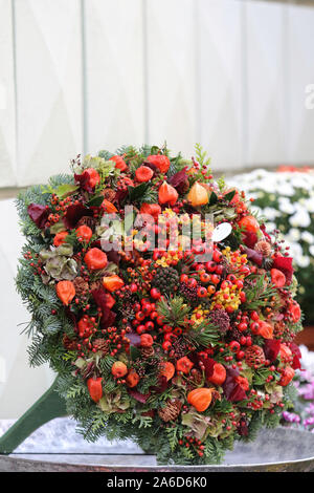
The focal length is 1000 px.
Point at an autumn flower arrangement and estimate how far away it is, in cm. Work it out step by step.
Position in the image: (158, 303)
Opposite edges: (73, 162), (240, 438)
Span in the image = sqrt((240 - 73)^2 + (438 - 162)^2) = 323 px
Real span: about 48.0 cm
Depth = focal length * real span / span in the image = 1000 * 48.0 / 323 = 148.6 cm
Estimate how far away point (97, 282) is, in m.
1.481
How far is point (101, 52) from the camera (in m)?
2.066
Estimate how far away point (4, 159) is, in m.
1.831
